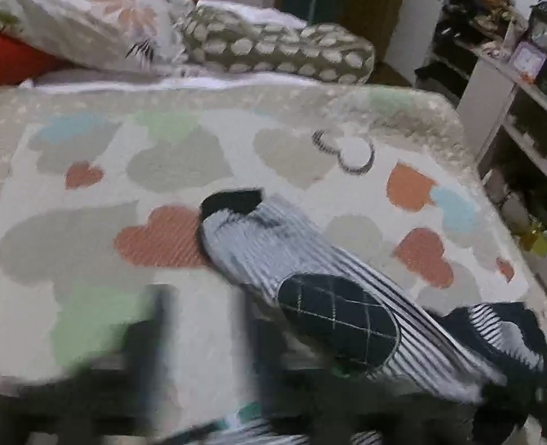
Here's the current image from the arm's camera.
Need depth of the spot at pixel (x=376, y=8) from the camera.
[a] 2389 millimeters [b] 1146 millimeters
[a] 2389 millimeters
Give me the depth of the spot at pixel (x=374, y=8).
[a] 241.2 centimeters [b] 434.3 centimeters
[a] 241.2 centimeters
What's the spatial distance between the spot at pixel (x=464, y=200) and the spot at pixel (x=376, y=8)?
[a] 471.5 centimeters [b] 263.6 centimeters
[b] 263.6 centimeters
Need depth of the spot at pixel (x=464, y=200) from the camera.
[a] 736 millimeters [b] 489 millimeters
[b] 489 millimeters
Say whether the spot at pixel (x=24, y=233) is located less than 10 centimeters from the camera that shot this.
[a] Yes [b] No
[b] No
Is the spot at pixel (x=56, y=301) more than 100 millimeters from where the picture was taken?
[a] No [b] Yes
[b] Yes
